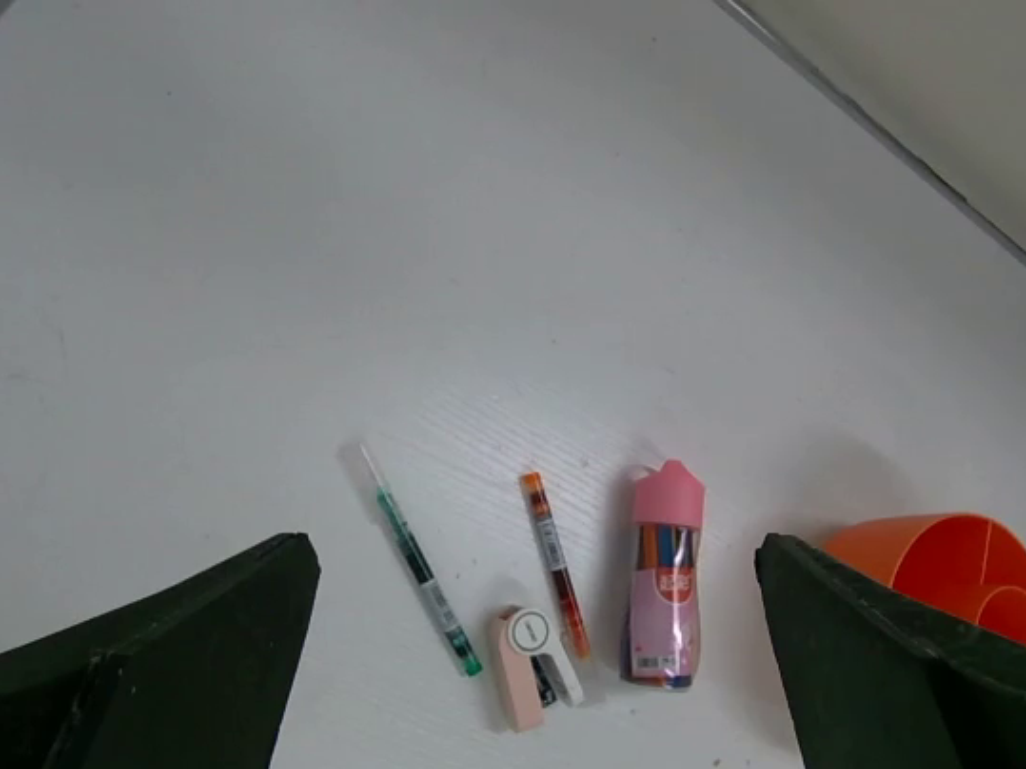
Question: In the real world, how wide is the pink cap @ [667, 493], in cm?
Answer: 4 cm

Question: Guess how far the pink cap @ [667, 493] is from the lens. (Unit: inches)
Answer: 17 in

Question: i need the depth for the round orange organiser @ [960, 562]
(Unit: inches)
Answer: 18 in

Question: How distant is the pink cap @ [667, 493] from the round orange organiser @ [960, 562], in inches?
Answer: 8 in

